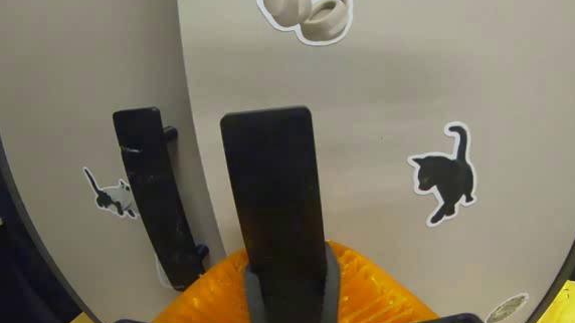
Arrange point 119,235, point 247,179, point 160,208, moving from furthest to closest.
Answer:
1. point 119,235
2. point 160,208
3. point 247,179

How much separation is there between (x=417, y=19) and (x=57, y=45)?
11.28 inches

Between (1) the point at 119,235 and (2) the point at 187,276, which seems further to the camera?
(1) the point at 119,235

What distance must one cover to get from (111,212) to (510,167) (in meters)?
0.314

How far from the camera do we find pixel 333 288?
0.332 feet

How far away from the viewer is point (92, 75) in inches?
8.81

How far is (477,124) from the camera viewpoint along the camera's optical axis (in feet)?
0.426

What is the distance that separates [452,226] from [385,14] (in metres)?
0.124

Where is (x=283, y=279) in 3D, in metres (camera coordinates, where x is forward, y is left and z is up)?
(0.116, 0.001, -0.052)

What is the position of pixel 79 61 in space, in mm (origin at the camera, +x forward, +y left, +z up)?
(220, 179, 87)

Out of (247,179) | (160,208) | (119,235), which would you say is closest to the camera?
(247,179)

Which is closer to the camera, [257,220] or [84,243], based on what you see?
[257,220]

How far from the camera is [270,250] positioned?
0.368 ft

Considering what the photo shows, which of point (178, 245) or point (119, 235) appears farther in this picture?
point (119, 235)

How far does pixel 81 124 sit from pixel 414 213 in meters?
0.266

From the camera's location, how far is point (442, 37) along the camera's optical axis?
0.383ft

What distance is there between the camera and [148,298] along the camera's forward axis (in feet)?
1.033

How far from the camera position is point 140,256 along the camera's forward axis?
0.943 ft

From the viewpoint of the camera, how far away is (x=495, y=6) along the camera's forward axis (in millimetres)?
108

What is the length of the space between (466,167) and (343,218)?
0.066 meters

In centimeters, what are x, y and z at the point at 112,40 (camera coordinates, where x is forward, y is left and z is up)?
(21.3, 14.3, 10.3)

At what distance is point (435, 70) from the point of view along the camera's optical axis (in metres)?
0.122

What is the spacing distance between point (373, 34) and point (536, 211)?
14.9 cm
